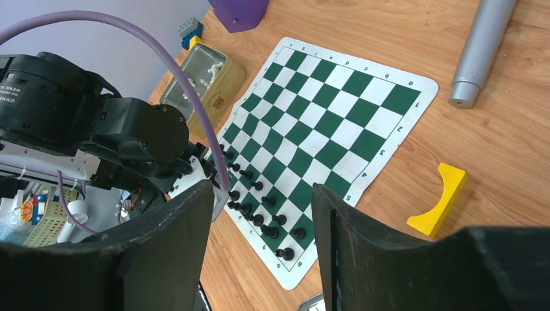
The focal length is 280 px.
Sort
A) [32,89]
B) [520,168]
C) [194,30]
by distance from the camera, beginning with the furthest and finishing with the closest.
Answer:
[194,30], [520,168], [32,89]

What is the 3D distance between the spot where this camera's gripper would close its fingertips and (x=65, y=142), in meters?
0.217

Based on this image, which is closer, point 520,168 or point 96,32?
point 520,168

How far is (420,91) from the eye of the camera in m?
0.354

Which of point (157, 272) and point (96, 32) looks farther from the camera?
point (96, 32)

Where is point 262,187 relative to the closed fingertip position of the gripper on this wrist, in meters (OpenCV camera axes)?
(-0.010, 0.038, 0.312)

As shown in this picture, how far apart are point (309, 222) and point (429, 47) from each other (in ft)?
0.941

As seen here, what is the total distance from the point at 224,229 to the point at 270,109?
0.756 ft

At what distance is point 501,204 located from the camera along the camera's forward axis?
0.882ft

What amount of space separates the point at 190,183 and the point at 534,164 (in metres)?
0.359

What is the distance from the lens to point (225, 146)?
56.0 cm

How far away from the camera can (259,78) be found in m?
0.568

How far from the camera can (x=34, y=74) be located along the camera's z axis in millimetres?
235

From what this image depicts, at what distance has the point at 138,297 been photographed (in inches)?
2.70

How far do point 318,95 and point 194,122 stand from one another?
0.270m

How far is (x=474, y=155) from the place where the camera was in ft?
0.970

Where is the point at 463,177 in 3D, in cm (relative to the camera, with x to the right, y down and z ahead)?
(19.1, 2.4, 27.6)

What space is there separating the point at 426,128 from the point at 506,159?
0.084 meters

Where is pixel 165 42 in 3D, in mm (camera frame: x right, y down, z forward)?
(-322, -338, 838)

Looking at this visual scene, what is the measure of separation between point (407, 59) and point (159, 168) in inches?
14.15

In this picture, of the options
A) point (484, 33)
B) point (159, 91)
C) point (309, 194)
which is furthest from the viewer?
point (159, 91)

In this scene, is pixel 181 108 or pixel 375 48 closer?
pixel 375 48

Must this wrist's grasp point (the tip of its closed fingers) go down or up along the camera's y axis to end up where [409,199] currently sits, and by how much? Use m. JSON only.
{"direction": "down", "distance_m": 0.035}

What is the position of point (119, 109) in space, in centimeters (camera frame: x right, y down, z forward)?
(-13.5, -4.0, 24.5)

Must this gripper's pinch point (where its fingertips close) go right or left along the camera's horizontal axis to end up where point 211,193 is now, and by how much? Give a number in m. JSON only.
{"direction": "left", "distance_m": 0.025}

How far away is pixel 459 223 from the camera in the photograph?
284 millimetres

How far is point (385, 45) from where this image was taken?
0.411 m
